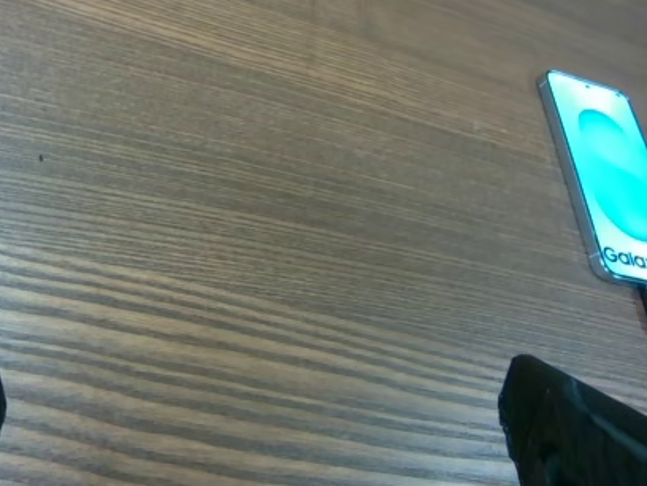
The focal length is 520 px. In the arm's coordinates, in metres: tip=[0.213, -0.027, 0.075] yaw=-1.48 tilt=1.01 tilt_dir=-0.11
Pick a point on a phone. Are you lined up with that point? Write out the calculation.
Phone: pixel (630, 231)
Going straight down, the gripper lands at: (168, 432)
Offset right in the image ≈ 0.245 m
Offset up in the image ≈ 0.109 m
Image right, in the arm's axes = (cos(yaw), sin(yaw)) = (cos(-1.48), sin(-1.48)) = (0.091, -0.996)
Image up, in the arm's axes = (-sin(yaw), cos(yaw)) = (0.996, 0.091)
Move = offset right × image right + offset up × image up = 0.245 × (0.091, -0.996) + 0.109 × (0.996, 0.091) = (0.131, -0.234) m
New position = tip + move = (0.213, -0.027) + (0.131, -0.234) = (0.344, -0.261) m
Distance to move = √(0.131² + (-0.234)²) = 0.268 m
Lined up (within 0.02 m)? 0.268 ≥ 0.02, so no
